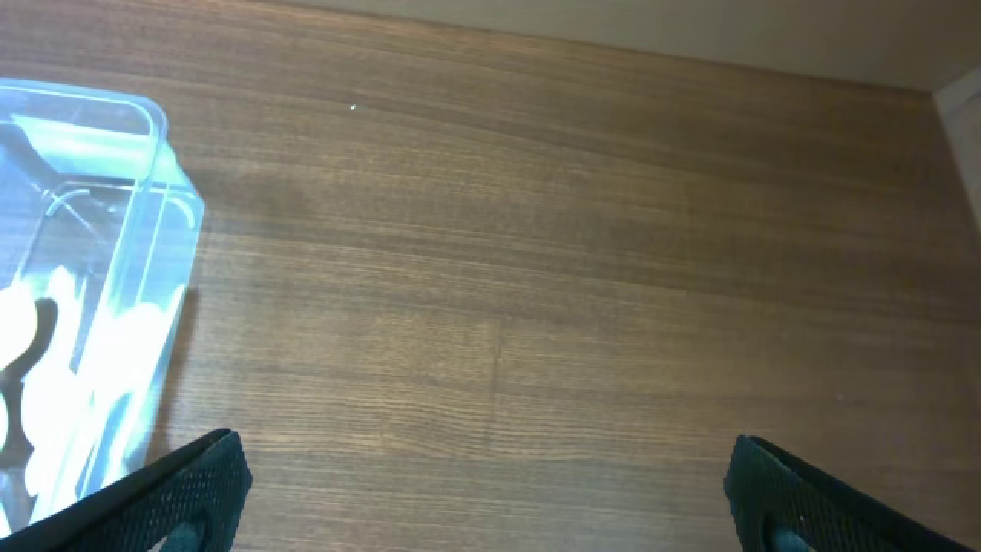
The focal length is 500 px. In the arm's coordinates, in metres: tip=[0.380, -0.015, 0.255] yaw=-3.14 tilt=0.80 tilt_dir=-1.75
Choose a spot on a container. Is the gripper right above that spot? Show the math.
Container: pixel (100, 200)
Spot straight below the gripper: (415, 459)
Offset right in the image ~ -0.242 m
Offset up in the image ~ 0.176 m
Image right, in the arm's axes = (cos(yaw), sin(yaw)) = (cos(-3.14), sin(-3.14)) = (-1.000, -0.002)
Image up, in the arm's axes = (-sin(yaw), cos(yaw)) = (0.002, -1.000)
Move = offset right * image right + offset up * image up = -0.242 * (-1.000, -0.002) + 0.176 * (0.002, -1.000) = (0.242, -0.176) m
Goal = tip + move = (0.380, -0.015) + (0.242, -0.176) = (0.622, -0.191) m
Distance to move = sqrt(0.242**2 + (-0.176)**2) = 0.299 m
Lined up (within 0.02 m)? 0.299 >= 0.02, so no
